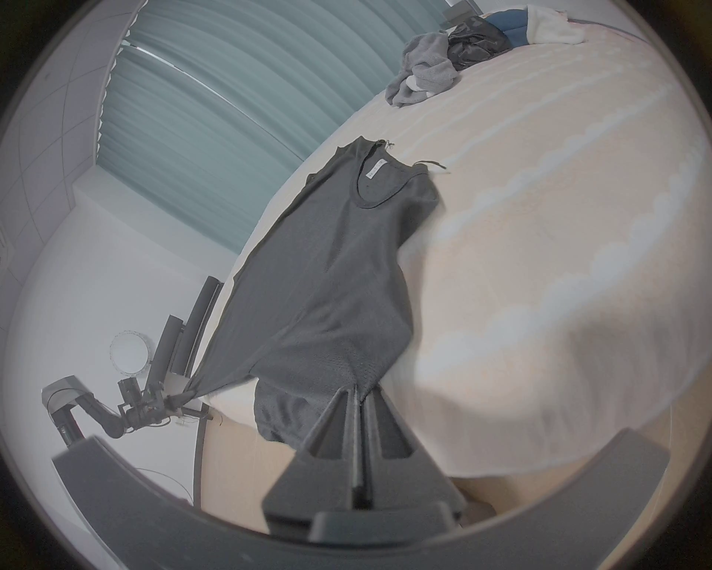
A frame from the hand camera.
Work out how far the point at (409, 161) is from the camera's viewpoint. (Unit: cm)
18.8 cm
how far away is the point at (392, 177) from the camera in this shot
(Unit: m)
0.179 m
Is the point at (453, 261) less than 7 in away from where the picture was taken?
yes
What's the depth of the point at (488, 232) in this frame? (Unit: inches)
3.7 in
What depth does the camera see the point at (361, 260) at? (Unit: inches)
5.3 in
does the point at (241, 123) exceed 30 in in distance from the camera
yes
